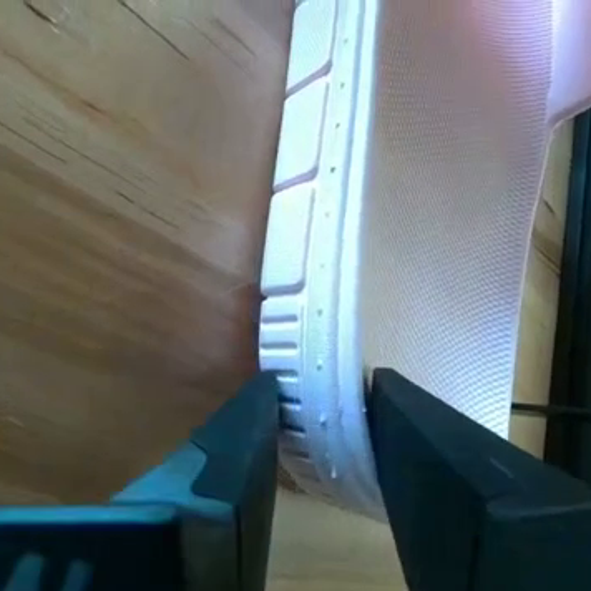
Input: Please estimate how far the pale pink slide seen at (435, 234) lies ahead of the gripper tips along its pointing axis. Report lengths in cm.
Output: 5 cm in the pointing direction.
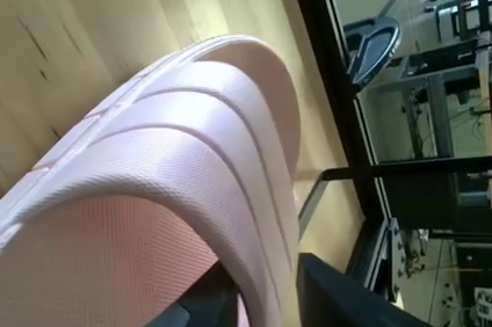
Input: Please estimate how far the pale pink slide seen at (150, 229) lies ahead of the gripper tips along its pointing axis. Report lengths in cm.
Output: 4 cm in the pointing direction.
